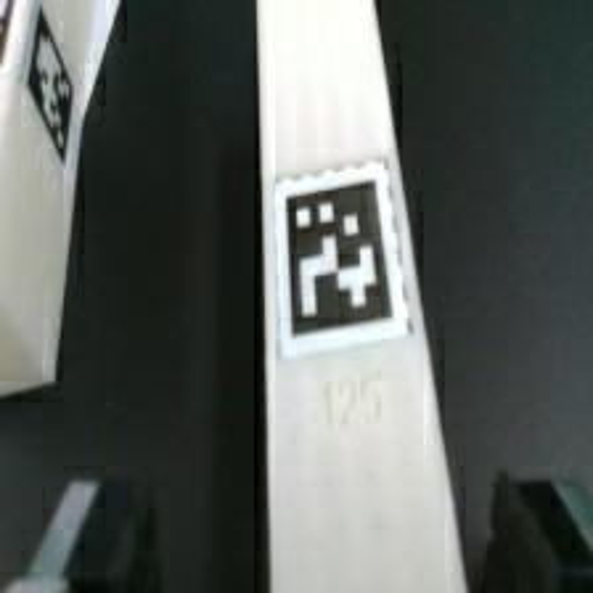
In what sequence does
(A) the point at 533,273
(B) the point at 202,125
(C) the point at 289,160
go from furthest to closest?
1. (B) the point at 202,125
2. (A) the point at 533,273
3. (C) the point at 289,160

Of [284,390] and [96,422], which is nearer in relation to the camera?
[284,390]

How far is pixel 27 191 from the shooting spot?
4.42 inches

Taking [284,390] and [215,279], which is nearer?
[284,390]

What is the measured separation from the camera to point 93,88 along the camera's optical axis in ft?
0.494

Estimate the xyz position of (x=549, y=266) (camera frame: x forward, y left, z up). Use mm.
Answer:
(116, -69, 4)

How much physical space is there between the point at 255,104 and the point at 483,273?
0.079m

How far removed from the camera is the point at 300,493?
7.0 centimetres

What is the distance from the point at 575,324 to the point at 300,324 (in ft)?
0.256

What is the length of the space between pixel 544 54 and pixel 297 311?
0.367 ft

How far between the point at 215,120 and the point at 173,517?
75mm

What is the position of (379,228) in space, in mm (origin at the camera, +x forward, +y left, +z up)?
(86, -16, 7)

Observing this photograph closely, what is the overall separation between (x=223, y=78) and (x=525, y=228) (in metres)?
0.101

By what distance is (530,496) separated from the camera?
0.076 meters

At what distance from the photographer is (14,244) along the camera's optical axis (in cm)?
10.4

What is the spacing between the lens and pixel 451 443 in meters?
0.103

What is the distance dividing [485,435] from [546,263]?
36 mm

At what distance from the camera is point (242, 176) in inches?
5.26

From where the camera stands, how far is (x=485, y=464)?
0.101m

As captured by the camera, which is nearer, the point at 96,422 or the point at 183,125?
the point at 96,422

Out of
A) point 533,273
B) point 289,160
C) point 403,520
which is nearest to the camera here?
point 403,520

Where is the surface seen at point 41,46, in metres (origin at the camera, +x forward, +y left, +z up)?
(0.127, 0.079, 0.042)

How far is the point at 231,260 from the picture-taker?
12.4cm
